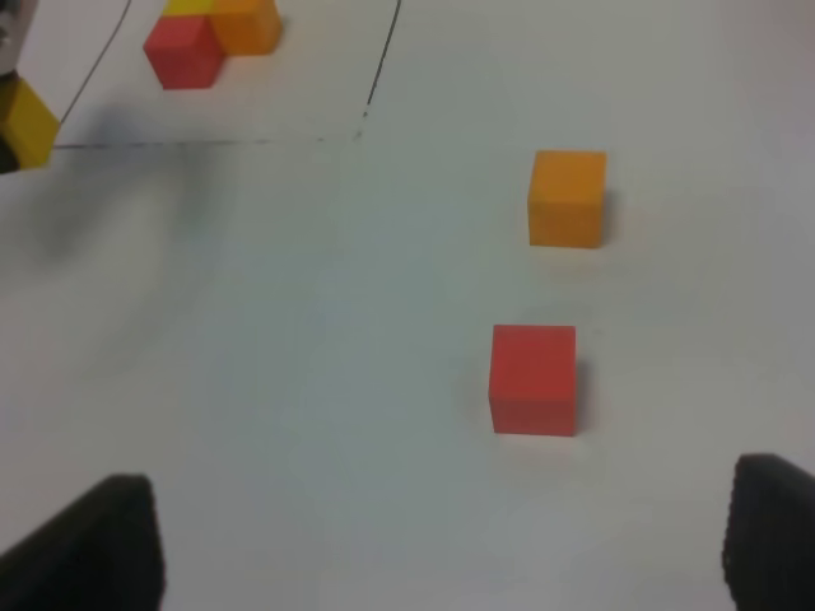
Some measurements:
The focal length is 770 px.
(1) With y pointing up, when moving the mouse from the yellow block located at x=29, y=127 to the red block located at x=532, y=372, is the vertical offset negative or positive?
Solution: negative
(2) Is the pixel column number of the yellow block located at x=29, y=127 higher than that of the image's centre column?
Solution: no
(3) Would a leftward swipe starting at the orange cube located at x=567, y=187, as seen by the camera, head toward the yellow block located at x=29, y=127?
Solution: yes
(4) Annotating this image, I draw a line starting at the red block located at x=532, y=372 and ending at the gripper. Does it head right or left?
Solution: left
